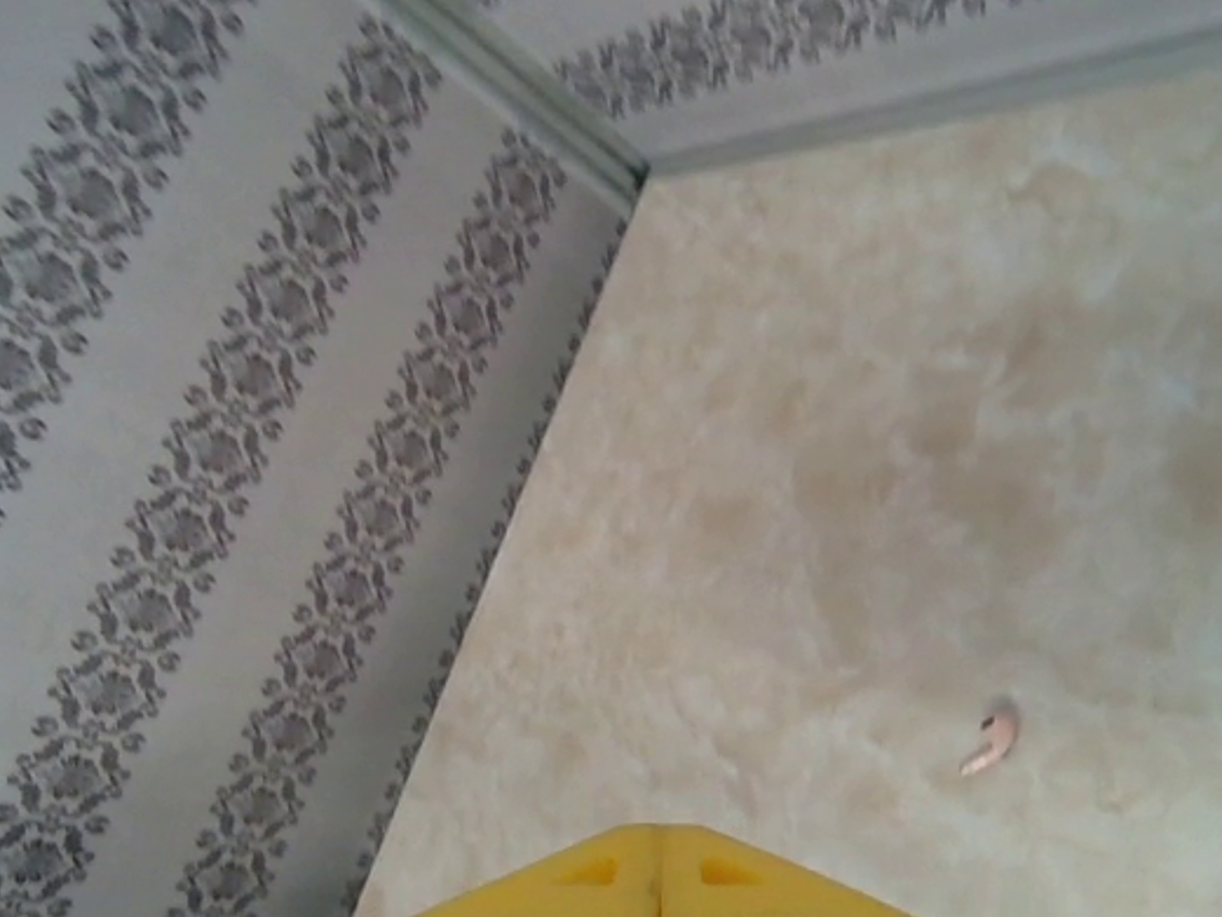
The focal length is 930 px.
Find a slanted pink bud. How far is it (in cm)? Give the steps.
Position in the image: (998, 737)
Edges: (981, 769), (1013, 701)
Span in the image = √((1013 − 981)² + (769 − 701)²) = 75 px
Physical span ≈ 3.3 cm
Depth = focal length × physical span / span in the image = 930 × 3.3 / 75 = 40.9 cm
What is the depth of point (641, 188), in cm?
82.1
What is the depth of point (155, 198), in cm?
60.1
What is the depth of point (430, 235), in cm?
73.0
